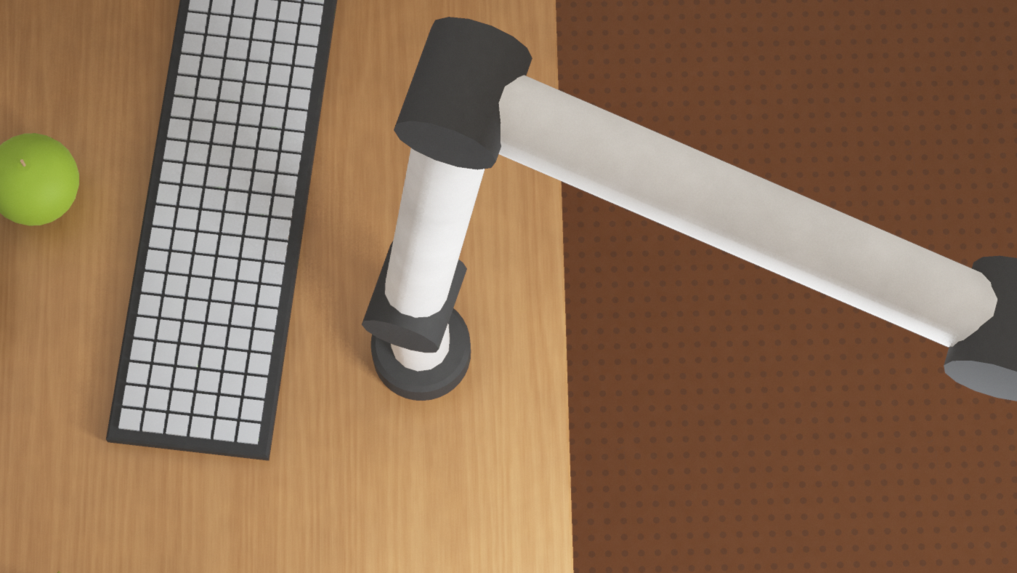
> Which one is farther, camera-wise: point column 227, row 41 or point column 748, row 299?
point column 748, row 299
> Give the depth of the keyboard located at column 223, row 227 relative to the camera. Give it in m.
1.98 m
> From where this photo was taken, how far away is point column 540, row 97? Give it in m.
1.36 m
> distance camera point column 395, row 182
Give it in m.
2.00 m
